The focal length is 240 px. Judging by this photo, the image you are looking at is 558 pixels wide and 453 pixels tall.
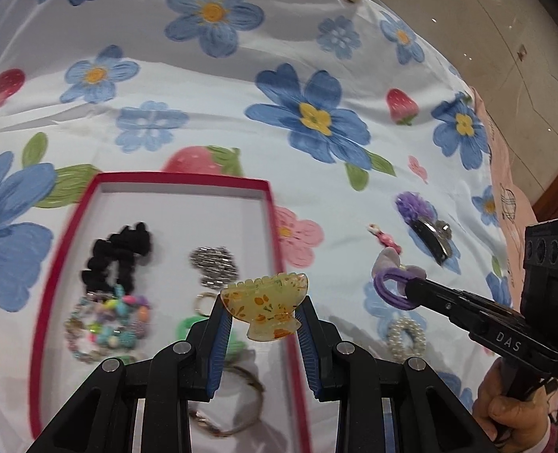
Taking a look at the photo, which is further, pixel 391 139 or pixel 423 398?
pixel 391 139

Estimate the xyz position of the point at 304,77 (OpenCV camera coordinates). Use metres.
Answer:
(0.058, -0.315, 0.442)

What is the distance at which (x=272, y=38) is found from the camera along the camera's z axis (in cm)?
36.9

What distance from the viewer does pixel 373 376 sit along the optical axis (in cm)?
6.2

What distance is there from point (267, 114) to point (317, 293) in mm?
324

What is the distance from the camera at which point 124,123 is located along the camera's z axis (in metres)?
0.290

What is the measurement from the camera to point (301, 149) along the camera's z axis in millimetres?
375

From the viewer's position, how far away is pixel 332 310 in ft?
0.760

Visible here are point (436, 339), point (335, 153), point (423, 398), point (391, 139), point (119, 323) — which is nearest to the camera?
point (423, 398)

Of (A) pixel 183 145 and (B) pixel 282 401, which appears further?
(A) pixel 183 145

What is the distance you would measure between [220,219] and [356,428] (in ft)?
0.789

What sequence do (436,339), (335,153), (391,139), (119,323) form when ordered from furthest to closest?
1. (391,139)
2. (335,153)
3. (436,339)
4. (119,323)

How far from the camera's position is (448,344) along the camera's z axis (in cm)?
24.6

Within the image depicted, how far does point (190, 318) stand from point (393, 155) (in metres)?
0.549

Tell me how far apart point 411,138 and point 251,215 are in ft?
1.810

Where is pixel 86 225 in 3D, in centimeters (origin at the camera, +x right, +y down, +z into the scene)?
(-20.3, -0.4, 20.0)

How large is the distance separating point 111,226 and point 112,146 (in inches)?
5.62

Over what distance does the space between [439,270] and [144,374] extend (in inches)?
16.47

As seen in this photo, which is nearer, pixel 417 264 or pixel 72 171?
pixel 72 171

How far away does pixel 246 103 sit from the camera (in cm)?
39.7

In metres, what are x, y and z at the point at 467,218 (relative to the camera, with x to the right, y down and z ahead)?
(0.536, -0.032, 0.537)

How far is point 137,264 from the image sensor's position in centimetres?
19.8

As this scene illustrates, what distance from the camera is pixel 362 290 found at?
0.259 meters
